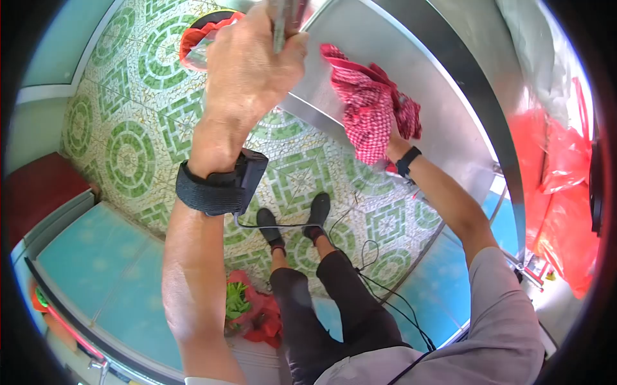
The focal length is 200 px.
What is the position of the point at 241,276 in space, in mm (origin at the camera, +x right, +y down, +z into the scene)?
(-296, 420, 833)

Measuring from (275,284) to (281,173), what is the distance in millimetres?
491

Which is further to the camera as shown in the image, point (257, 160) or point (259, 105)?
point (257, 160)

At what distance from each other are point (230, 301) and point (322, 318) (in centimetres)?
53.7

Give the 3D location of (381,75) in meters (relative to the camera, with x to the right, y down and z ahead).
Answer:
(0.177, -0.257, 0.374)

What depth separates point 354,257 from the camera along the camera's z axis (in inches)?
45.44

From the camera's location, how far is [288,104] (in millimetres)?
790

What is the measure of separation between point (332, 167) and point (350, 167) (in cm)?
9.8

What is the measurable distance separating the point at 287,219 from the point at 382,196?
0.540 m

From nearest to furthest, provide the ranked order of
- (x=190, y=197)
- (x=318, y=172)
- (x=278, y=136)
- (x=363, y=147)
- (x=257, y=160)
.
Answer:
1. (x=190, y=197)
2. (x=257, y=160)
3. (x=363, y=147)
4. (x=278, y=136)
5. (x=318, y=172)

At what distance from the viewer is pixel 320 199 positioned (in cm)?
97.5

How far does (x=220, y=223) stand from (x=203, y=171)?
0.174ft

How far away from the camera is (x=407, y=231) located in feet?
3.918

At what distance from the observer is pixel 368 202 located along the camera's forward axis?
104.2 cm

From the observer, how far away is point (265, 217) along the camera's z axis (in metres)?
0.947

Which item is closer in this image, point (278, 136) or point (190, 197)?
point (190, 197)

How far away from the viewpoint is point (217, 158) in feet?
0.437

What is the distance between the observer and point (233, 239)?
37.17 inches

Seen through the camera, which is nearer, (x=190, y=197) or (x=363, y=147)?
(x=190, y=197)

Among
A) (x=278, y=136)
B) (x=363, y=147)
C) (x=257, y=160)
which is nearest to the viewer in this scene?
(x=257, y=160)

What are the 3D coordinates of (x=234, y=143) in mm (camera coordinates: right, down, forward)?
(-52, -33, 137)

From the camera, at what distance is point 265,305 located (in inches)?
38.45

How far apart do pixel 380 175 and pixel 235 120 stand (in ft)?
3.271
